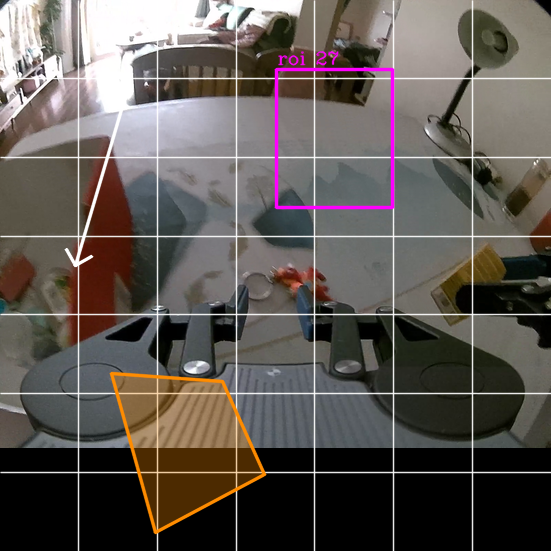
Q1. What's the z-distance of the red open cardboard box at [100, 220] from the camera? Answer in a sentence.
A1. Relative to the camera, the red open cardboard box at [100, 220] sits at a depth of 6.1 inches.

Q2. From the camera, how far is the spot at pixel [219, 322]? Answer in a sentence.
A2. The picture puts the spot at pixel [219, 322] at a depth of 4.2 inches.

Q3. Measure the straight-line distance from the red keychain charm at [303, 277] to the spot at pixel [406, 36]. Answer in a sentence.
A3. The direct distance between the red keychain charm at [303, 277] and the spot at pixel [406, 36] works out to 46.7 inches.

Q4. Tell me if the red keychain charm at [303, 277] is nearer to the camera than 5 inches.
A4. no

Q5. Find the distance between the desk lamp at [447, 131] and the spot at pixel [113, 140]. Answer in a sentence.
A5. The distance separating the desk lamp at [447, 131] and the spot at pixel [113, 140] is roughly 32.5 inches.

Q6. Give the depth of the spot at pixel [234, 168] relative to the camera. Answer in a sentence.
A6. Looking through the camera, the spot at pixel [234, 168] is about 13.6 inches away.

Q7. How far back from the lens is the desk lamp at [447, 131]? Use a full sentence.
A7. The distance from the camera to the desk lamp at [447, 131] comes out to 23.3 inches.

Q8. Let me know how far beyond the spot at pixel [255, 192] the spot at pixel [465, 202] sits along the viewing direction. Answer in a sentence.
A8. Behind the spot at pixel [255, 192], at a greater camera distance, sits the spot at pixel [465, 202], by 3.9 inches.

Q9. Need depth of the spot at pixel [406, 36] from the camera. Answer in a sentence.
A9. The camera sees the spot at pixel [406, 36] at a depth of 30.7 inches.

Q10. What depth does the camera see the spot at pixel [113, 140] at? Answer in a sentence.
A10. By my estimate, the spot at pixel [113, 140] is 13.8 inches from the camera.

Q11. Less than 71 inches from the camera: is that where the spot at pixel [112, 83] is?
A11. no

